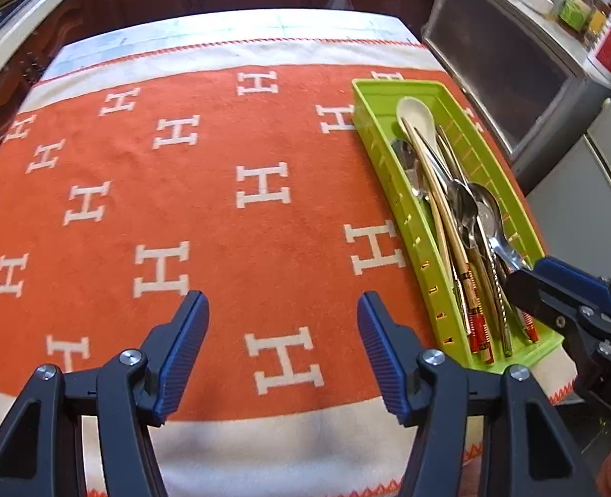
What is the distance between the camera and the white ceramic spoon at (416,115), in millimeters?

about 293 millimeters

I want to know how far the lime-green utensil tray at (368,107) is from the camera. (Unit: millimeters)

about 260 millimeters

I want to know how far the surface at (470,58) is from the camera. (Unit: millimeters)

about 690 millimeters

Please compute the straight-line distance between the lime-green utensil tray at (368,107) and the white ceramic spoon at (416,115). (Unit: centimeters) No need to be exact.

about 7 centimeters

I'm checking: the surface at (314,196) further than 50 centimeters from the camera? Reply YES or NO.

NO

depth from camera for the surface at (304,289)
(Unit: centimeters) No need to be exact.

about 23 centimeters

